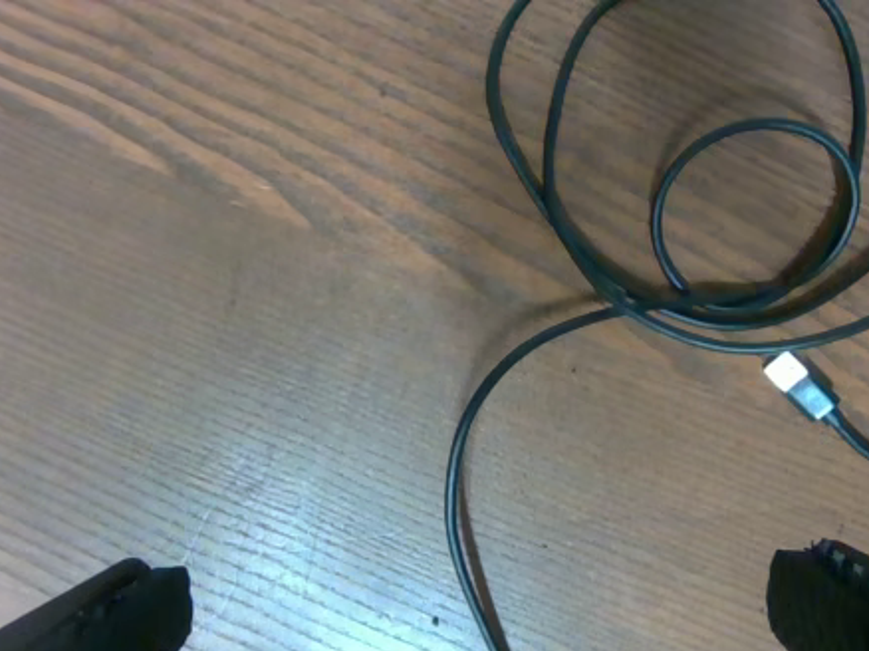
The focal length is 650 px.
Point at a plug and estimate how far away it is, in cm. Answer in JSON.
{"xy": [794, 378], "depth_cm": 26.9}
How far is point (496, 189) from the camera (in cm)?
26.7
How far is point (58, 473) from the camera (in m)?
0.262
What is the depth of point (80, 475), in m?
0.262
